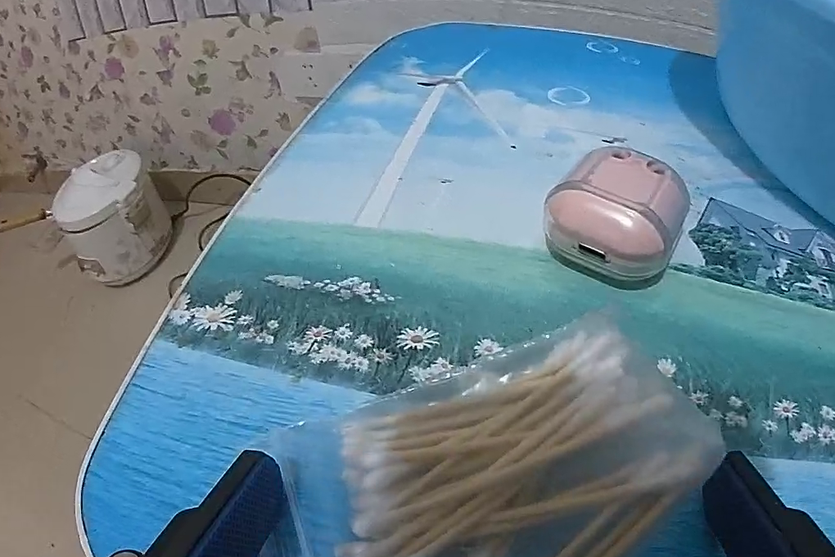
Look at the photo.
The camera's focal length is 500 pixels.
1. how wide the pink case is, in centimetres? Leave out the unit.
4.0
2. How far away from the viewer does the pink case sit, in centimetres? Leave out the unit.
14.0
